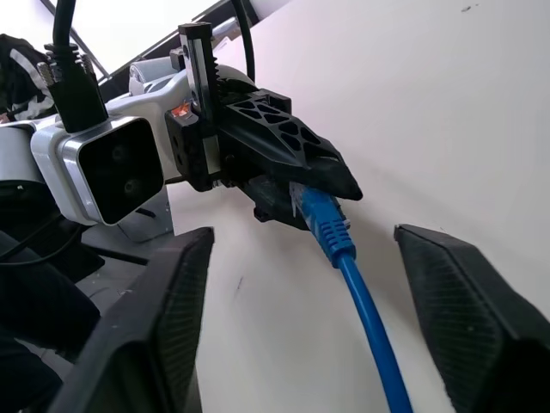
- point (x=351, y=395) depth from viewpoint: 155 mm
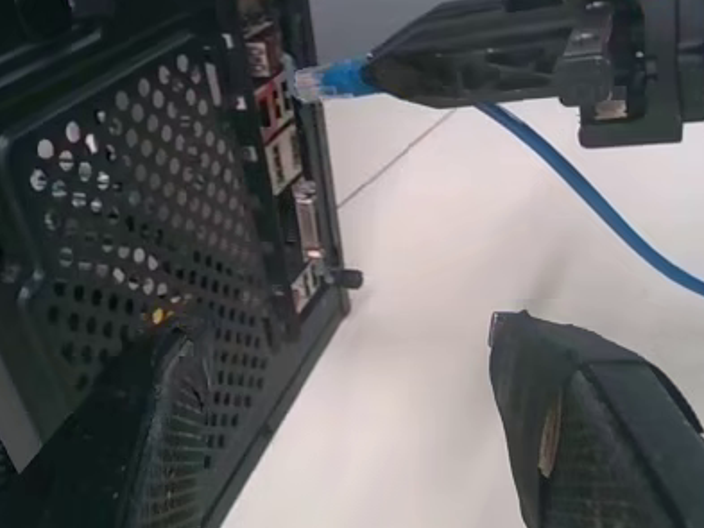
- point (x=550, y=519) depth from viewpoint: 82 mm
